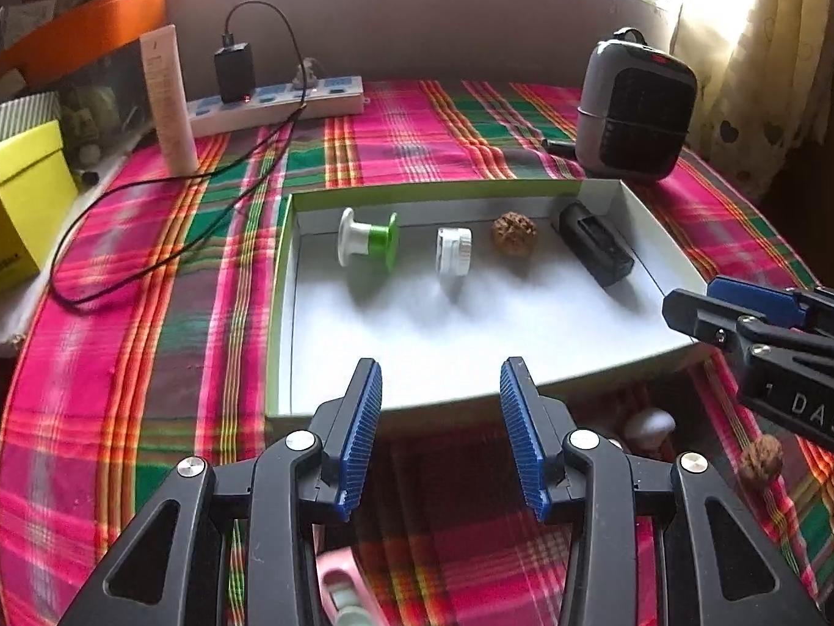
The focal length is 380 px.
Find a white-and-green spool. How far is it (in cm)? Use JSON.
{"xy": [369, 237], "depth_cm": 21.0}
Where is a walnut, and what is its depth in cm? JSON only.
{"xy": [514, 228], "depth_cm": 22.8}
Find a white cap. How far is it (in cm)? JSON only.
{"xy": [454, 251], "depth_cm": 20.8}
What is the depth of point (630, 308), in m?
0.22
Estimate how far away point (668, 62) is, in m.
0.25
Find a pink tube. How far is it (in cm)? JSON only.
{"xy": [169, 102], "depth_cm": 24.1}
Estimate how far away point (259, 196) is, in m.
0.27
